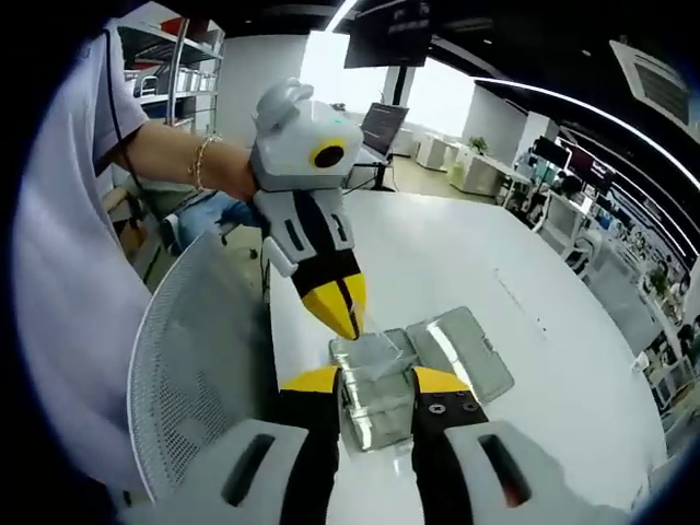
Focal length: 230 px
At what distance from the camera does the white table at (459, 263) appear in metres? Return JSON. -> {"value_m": 0.608}
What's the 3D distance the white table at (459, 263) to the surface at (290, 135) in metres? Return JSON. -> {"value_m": 0.575}
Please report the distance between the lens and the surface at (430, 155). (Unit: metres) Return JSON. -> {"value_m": 4.255}
